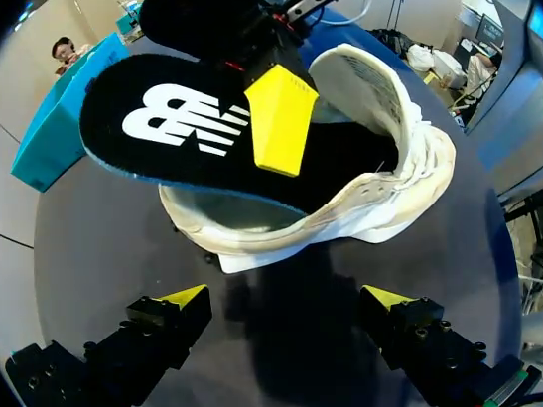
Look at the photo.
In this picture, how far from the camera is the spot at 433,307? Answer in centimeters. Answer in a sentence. The range from the camera to the spot at 433,307 is 6.2 centimeters.
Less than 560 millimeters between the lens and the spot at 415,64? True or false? false
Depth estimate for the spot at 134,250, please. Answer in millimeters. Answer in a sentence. The spot at 134,250 sits 219 millimeters from the camera.
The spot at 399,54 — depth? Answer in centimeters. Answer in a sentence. From the lens, the spot at 399,54 is about 139.4 centimeters away.
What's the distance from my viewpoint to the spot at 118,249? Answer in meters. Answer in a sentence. The estimated depth of the spot at 118,249 from the camera is 0.222 meters.
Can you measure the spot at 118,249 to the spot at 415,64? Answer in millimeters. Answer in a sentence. The 3D distance between the spot at 118,249 and the spot at 415,64 comes to 2424 millimeters.
